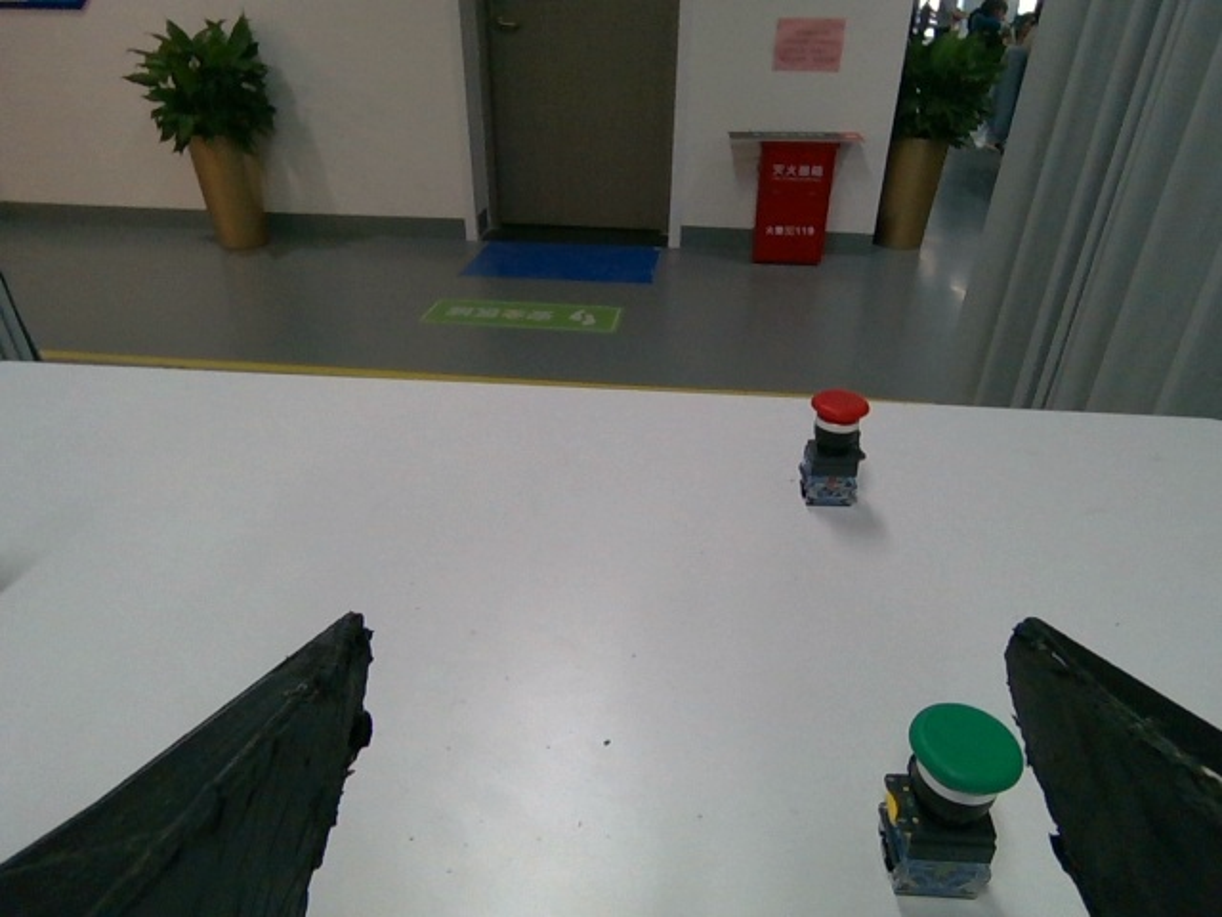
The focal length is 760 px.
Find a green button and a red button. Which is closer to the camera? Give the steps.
Green button: at (969, 753), depth ≈ 25.5 cm
Red button: at (837, 405), depth ≈ 49.3 cm
Compare the depths: 25.5 < 49.3
Answer: green button
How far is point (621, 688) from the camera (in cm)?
38.4
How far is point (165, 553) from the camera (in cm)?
47.8
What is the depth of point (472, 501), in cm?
53.1
